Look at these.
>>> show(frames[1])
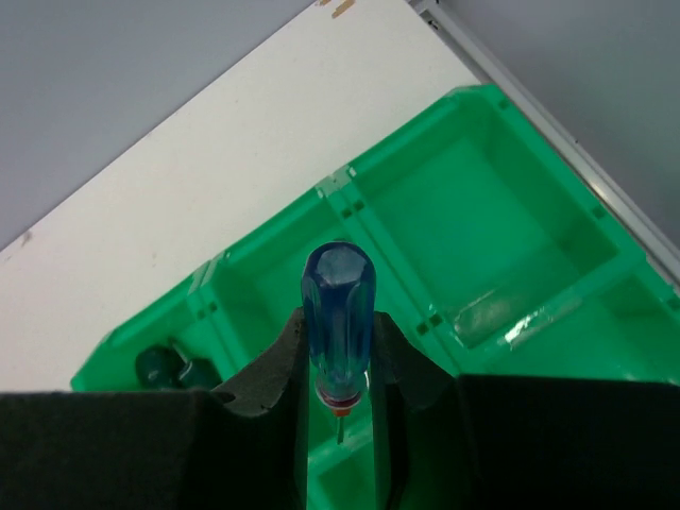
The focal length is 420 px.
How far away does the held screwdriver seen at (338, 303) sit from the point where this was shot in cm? Depth: 11.7 centimeters.
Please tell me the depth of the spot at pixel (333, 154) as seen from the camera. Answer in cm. Roughly 37.0 centimeters from the viewpoint.
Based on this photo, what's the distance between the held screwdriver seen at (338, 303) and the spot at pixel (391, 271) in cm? About 14.6 centimeters apart.
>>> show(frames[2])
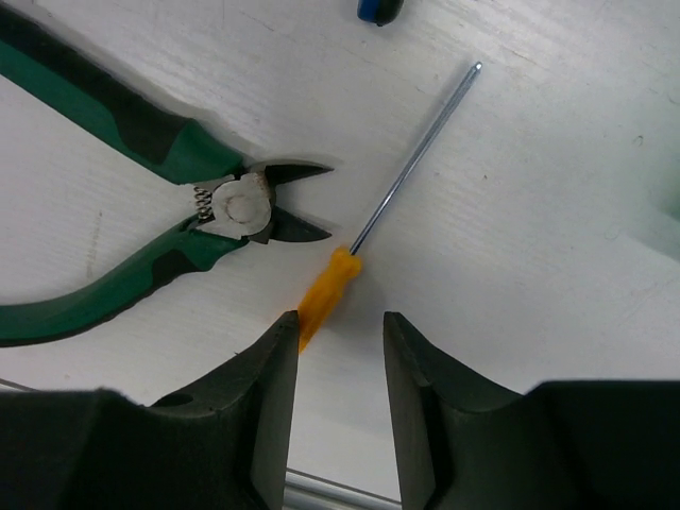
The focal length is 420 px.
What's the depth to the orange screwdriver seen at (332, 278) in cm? Approximately 14.7 centimeters.
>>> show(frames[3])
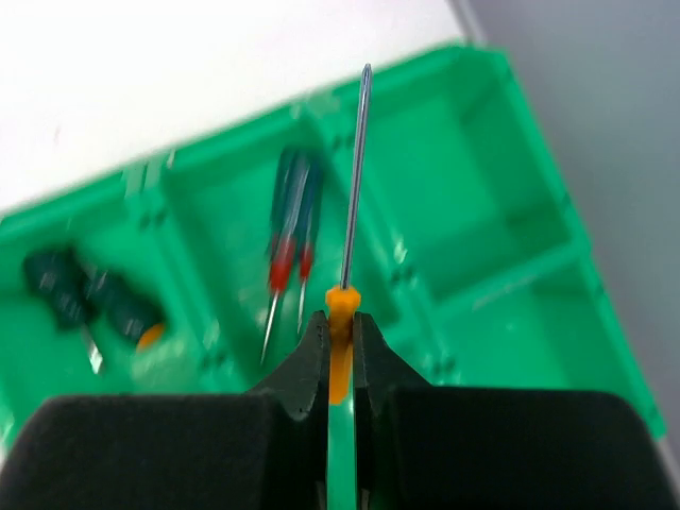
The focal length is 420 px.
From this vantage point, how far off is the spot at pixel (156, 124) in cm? 31.7 centimeters, roughly.
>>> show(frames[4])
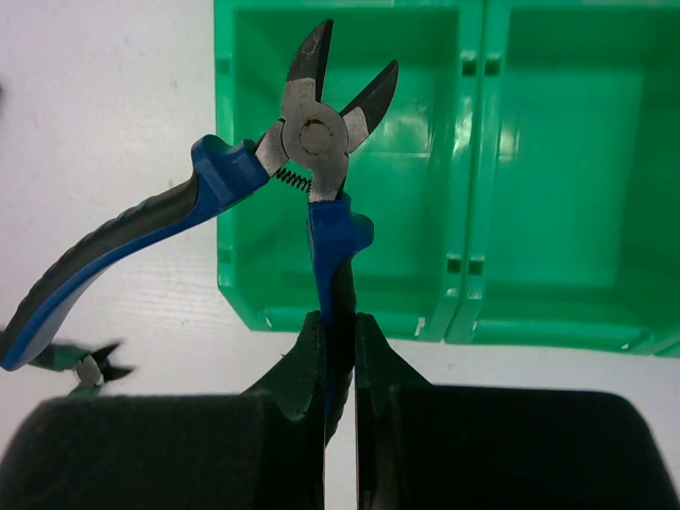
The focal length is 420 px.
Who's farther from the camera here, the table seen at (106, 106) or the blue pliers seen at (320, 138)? I think the table.
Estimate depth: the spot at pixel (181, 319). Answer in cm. It's roughly 29.6 centimeters from the lens.
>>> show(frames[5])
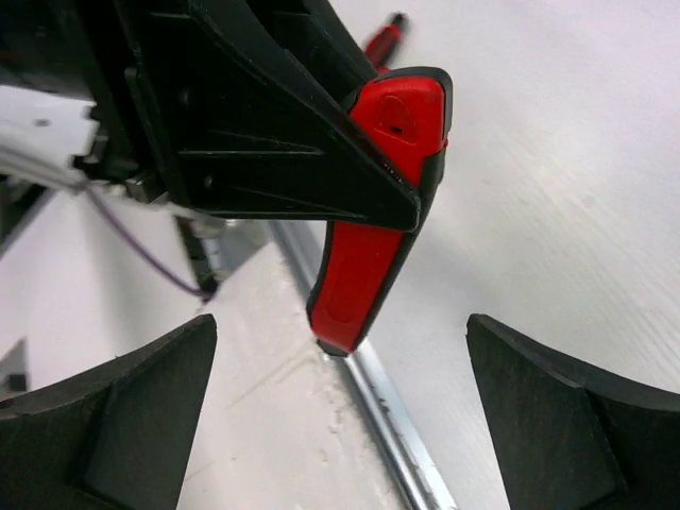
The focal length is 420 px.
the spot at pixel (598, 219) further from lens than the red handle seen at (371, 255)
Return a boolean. true
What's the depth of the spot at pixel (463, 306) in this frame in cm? Depth: 33.7 centimeters.
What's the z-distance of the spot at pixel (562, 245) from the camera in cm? Roughly 31.0 centimeters.
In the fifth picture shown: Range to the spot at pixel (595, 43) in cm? It's roughly 33.0 centimeters from the lens.
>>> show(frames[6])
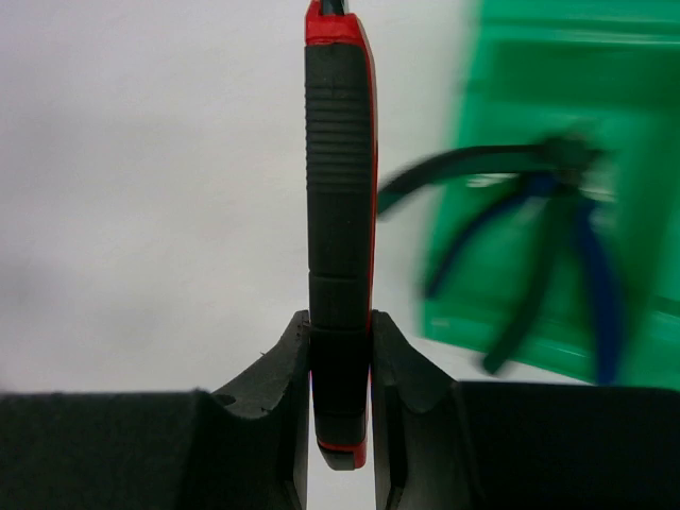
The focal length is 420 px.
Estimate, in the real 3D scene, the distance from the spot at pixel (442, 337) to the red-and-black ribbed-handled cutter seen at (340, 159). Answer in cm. My estimate is 18.2 centimeters.
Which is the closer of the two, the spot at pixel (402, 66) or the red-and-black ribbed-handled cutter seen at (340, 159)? Going with the red-and-black ribbed-handled cutter seen at (340, 159).
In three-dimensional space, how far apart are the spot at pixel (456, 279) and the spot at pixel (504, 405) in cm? About 25.9 centimeters.
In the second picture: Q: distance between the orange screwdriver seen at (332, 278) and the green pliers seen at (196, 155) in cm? 6.0 centimeters
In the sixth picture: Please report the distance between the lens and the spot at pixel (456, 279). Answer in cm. I'd say 28.7 centimeters.
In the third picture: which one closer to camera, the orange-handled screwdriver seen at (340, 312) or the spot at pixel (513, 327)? It's the orange-handled screwdriver seen at (340, 312).
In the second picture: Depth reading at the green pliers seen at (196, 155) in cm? The depth is 11.7 centimeters.
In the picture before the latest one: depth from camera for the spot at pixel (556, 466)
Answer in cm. 8.7 centimeters, roughly.
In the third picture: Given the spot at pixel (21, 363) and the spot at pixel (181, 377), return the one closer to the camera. the spot at pixel (21, 363)
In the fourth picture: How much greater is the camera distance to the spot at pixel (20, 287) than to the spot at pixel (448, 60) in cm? by 10.8 centimeters
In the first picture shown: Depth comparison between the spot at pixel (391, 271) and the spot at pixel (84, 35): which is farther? It would be the spot at pixel (84, 35).
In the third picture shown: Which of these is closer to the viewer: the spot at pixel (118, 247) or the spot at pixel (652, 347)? The nearer one is the spot at pixel (118, 247).
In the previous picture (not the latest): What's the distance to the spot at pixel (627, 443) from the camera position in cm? 6.5 centimeters or so.
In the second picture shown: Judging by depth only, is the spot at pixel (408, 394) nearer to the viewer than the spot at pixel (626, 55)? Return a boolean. true
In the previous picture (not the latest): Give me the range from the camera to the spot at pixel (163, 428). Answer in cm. I'd say 10.5 centimeters.
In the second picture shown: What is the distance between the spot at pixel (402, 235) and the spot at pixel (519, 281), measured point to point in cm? roughly 4.6 centimeters
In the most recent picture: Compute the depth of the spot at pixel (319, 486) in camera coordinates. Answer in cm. Close to 32.7 centimeters.
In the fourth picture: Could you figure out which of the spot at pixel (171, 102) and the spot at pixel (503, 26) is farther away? The spot at pixel (171, 102) is further.
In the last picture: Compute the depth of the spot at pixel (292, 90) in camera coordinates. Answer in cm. Somewhere near 32.7 centimeters.
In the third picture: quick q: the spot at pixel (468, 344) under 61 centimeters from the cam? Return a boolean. true
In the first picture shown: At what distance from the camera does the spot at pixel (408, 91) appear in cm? About 36.5 centimeters.
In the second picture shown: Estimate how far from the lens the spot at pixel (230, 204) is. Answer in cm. 12.6 centimeters.
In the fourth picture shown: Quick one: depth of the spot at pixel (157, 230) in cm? Approximately 11.1 centimeters.
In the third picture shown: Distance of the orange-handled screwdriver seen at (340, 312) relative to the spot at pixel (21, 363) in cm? Around 22.5 centimeters.
